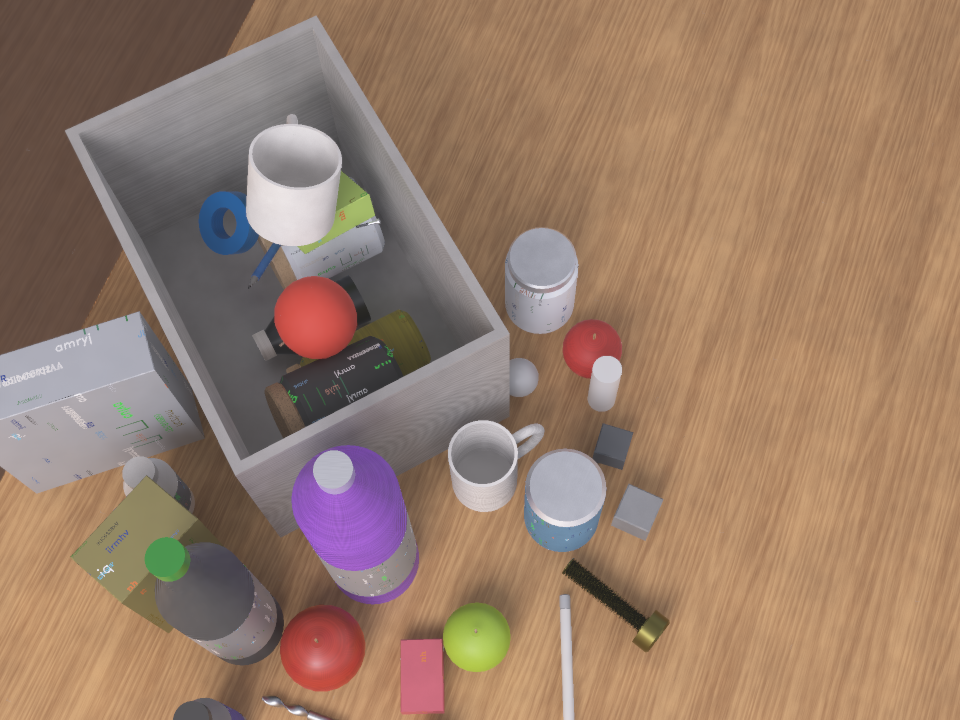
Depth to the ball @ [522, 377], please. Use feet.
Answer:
About 4.1 feet
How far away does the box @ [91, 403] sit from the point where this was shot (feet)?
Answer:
About 3.6 feet
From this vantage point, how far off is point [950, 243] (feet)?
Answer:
About 4.4 feet
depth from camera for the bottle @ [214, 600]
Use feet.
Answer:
About 3.3 feet
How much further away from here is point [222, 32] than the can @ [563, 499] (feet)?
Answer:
About 4.7 feet
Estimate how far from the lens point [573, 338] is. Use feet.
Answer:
About 4.1 feet
